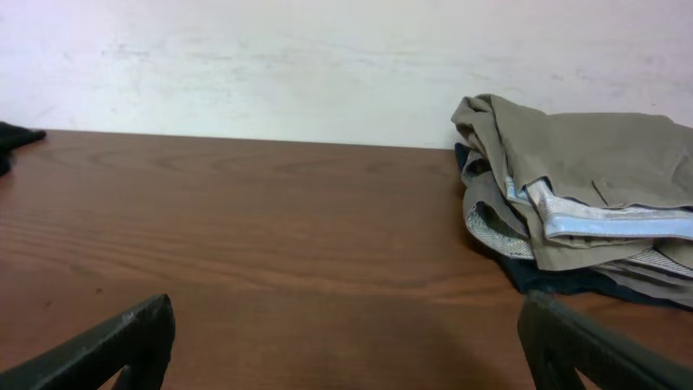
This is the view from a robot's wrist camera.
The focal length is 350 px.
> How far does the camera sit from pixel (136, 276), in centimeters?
34 cm.
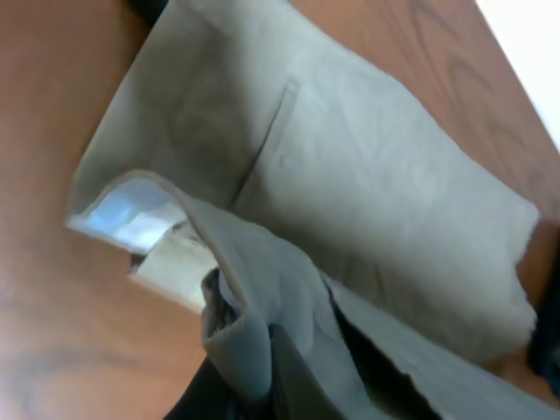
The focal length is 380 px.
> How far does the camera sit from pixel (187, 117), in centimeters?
27 cm.
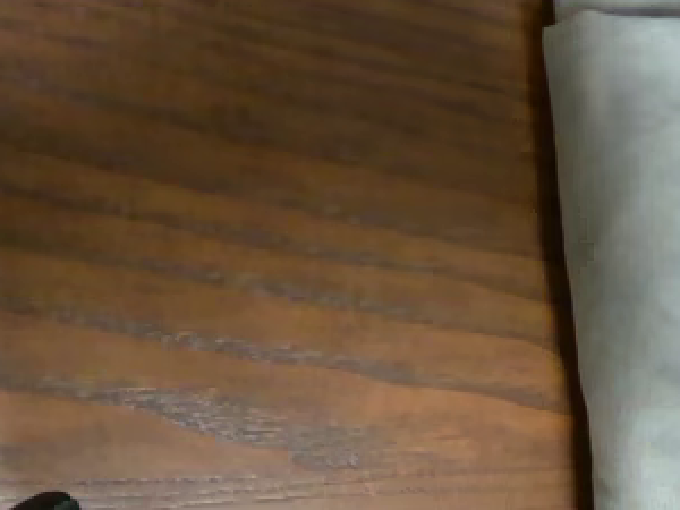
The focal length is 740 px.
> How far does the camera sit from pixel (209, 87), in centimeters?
17 cm.
